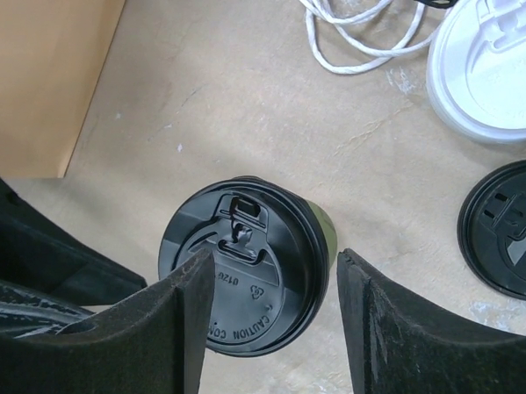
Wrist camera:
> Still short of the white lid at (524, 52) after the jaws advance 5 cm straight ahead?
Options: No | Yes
Yes
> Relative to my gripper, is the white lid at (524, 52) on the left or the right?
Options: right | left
right
